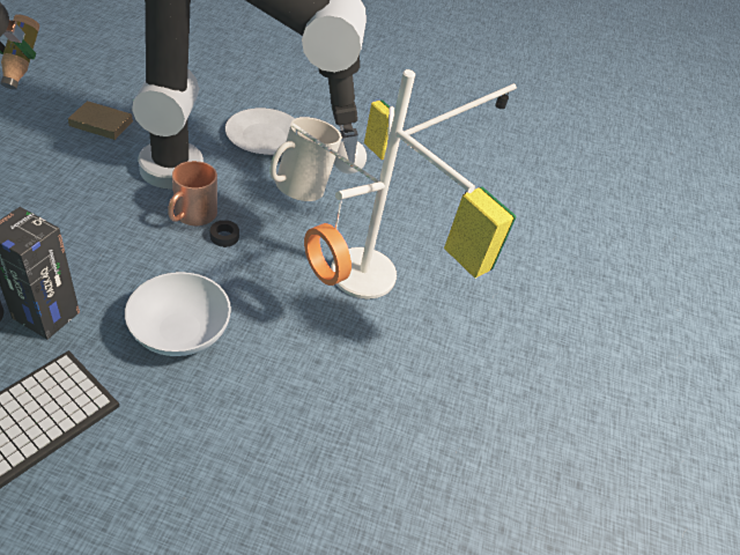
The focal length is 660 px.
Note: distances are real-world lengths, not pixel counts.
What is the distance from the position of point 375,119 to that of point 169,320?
1.592 feet

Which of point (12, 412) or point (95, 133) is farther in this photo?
point (95, 133)

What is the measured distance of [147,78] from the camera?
1.182 m

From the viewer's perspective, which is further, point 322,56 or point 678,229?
point 678,229

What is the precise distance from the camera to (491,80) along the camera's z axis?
182.3 centimetres

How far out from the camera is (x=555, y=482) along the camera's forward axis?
101.6 cm

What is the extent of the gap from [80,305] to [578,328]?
884 mm

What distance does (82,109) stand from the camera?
1415 mm

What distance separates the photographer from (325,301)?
3.891 ft

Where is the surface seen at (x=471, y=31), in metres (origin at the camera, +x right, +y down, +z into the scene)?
(0.303, -0.738, 2.003)

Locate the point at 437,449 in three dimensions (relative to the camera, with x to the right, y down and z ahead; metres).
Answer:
(0.103, 0.263, 1.021)

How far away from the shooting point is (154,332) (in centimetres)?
107.3

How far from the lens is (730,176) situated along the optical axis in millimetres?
1682

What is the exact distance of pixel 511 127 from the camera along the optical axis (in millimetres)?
1675

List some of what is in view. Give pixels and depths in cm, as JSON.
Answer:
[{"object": "sponge", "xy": [377, 128], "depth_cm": 113.3}, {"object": "mug", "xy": [193, 199], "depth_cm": 121.2}]

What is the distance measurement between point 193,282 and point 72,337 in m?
0.210

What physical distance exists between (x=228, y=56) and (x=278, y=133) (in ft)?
1.152
